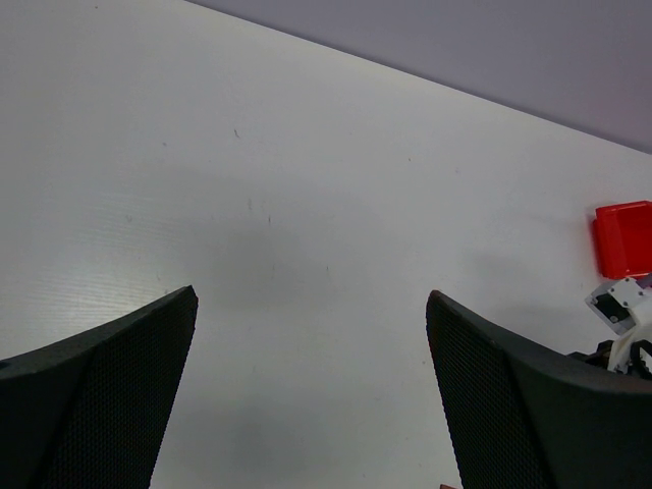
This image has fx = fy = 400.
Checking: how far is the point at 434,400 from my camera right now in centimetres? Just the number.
47.2
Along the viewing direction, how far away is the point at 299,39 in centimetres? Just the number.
53.6
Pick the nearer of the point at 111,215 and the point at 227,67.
point at 111,215
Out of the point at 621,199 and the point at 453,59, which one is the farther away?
point at 621,199
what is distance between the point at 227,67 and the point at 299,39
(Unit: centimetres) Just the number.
11.8
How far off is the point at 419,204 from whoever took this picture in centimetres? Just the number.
54.1
